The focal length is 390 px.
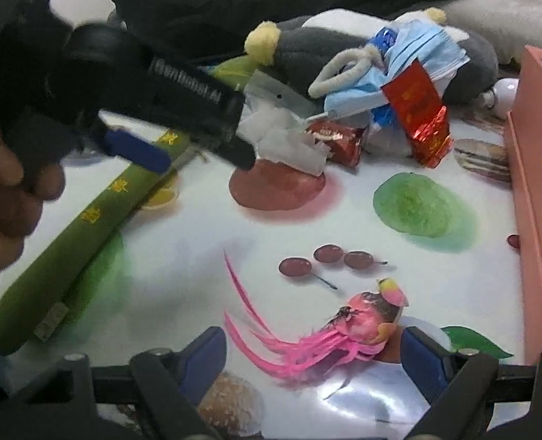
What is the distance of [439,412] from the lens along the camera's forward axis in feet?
0.203

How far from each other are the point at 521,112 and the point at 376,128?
0.162 metres

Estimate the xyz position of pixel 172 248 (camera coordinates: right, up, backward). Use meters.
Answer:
(-0.073, -0.020, -0.280)

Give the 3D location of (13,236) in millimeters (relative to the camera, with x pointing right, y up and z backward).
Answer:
(-119, -6, -150)

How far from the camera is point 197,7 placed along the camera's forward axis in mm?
575

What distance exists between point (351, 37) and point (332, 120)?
0.374 ft

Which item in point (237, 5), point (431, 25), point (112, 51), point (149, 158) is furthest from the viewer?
point (237, 5)

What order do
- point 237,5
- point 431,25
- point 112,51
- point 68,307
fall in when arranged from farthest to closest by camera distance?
point 237,5 → point 431,25 → point 68,307 → point 112,51

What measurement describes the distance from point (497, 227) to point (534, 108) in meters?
0.120

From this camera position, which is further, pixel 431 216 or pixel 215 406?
pixel 431 216

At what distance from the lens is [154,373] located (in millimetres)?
81

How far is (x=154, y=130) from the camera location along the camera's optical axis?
17.29 inches

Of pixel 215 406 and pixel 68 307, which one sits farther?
pixel 68 307

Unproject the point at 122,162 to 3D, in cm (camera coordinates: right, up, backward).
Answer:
(-15.7, 6.2, -38.5)

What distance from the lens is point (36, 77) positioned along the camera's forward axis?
0.429 feet

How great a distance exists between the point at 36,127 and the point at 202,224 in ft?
0.554

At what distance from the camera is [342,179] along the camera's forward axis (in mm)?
338

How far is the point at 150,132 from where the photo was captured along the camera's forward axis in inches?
17.07

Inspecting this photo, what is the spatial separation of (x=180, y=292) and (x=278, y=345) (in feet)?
0.256

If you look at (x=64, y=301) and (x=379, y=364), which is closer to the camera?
(x=379, y=364)

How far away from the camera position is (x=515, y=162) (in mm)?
318

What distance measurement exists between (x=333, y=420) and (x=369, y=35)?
1.298ft

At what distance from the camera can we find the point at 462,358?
0.085 metres
